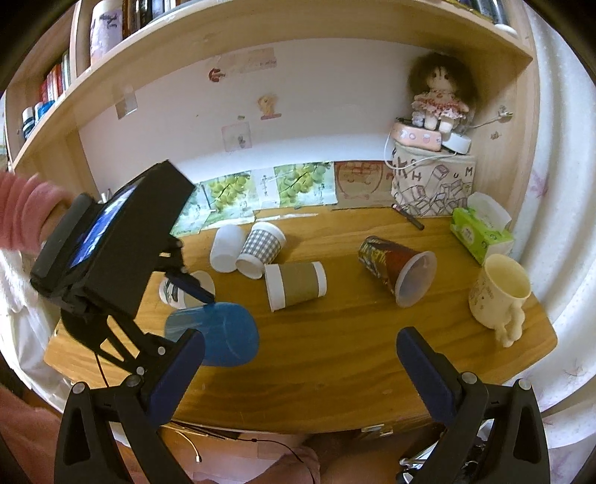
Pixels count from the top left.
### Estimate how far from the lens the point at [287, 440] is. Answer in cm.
Approximately 72.1 centimeters

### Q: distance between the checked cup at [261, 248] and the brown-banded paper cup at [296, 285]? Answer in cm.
Approximately 10.7 centimeters

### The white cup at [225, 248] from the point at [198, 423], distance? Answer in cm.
Approximately 29.4 centimeters

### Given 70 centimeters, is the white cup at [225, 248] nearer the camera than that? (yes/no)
Yes

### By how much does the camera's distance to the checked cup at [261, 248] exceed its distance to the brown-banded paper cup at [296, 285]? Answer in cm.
Approximately 6.9 centimeters

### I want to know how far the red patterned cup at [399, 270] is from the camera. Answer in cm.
Approximately 28.6 centimeters

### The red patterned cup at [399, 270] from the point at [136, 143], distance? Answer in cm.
Approximately 72.0 centimeters

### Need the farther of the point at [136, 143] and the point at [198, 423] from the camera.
The point at [136, 143]

